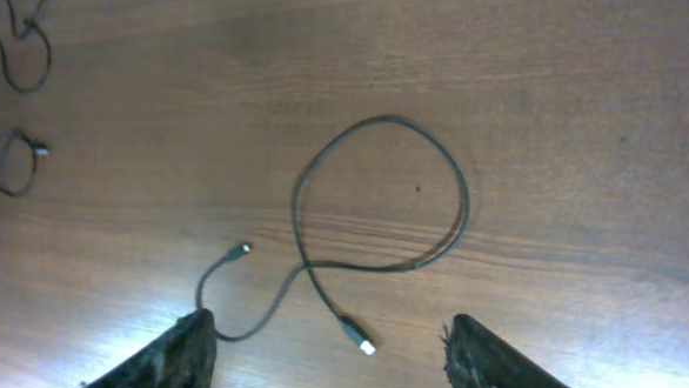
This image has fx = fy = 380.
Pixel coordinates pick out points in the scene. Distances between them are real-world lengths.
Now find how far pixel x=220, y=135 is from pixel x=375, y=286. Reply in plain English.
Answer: Around 25.9 cm, point to point.
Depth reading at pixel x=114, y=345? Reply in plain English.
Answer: Approximately 52.7 cm.
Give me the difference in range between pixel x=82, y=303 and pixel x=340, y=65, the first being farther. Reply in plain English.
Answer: I'd say 13.3 cm.
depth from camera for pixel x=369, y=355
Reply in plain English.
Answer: Somewhere near 40.5 cm.
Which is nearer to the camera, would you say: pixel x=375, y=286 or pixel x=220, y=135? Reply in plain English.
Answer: Pixel x=375, y=286 is closer.
